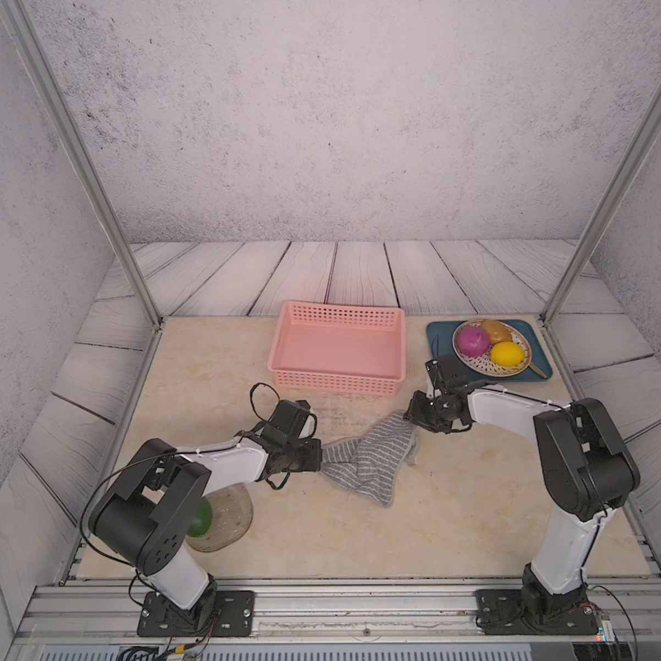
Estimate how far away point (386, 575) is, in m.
0.802
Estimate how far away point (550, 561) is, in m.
0.620
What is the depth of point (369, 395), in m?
1.059
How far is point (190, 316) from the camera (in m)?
1.268
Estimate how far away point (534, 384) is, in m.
1.087
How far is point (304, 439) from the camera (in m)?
0.808
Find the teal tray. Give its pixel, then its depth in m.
(440, 334), 1.176 m
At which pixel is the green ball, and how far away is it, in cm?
(198, 525), 80.2 cm
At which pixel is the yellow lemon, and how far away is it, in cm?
(504, 353), 109.3 cm
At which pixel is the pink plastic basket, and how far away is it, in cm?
(359, 340), 118.0 cm
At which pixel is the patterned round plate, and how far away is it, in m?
(491, 369), 1.095 m
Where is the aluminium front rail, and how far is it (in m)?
(403, 613), 0.759 m
